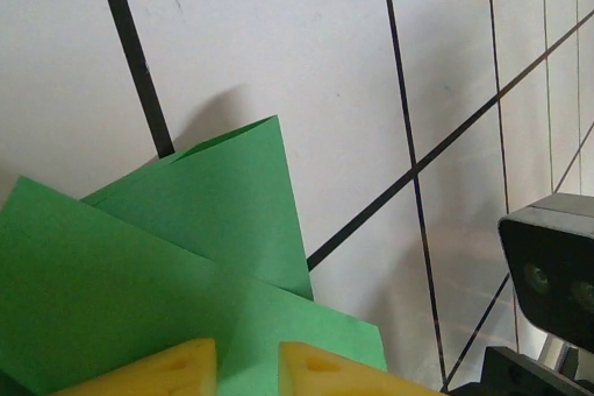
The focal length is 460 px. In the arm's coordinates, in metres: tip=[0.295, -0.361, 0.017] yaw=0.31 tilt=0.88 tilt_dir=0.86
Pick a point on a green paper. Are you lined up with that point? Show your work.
Green paper: pixel (70, 292)
Going straight down, the gripper lands at: (227, 357)
Error right in the image: about -0.033 m
Error up in the image: about 0.020 m
Image right, in the arm's axes = (cos(yaw), sin(yaw)) = (cos(0.31), sin(0.31)) = (0.952, 0.305)
Image up, in the arm's axes = (-sin(yaw), cos(yaw)) = (-0.305, 0.952)
Move = error right * image right + error up * image up = -0.033 * (0.952, 0.305) + 0.020 * (-0.305, 0.952) = (-0.038, 0.009) m
New position = tip + move = (0.295, -0.361) + (-0.038, 0.009) = (0.257, -0.352) m
Distance to move = sqrt((-0.038)^2 + 0.009^2) = 0.039 m
Lined up (within 0.02 m)? 0.039 >= 0.02, so no
